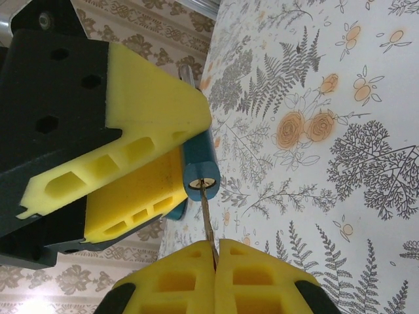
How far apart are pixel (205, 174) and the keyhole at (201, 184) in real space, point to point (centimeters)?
0.9 centimeters
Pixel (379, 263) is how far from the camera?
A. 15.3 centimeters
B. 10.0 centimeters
A
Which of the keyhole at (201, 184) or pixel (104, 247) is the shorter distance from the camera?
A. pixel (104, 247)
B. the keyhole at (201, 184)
B
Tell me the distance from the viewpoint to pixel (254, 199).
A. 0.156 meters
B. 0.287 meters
B
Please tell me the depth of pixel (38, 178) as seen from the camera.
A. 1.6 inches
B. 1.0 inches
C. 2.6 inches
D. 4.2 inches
C
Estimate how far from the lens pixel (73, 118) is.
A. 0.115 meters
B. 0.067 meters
B
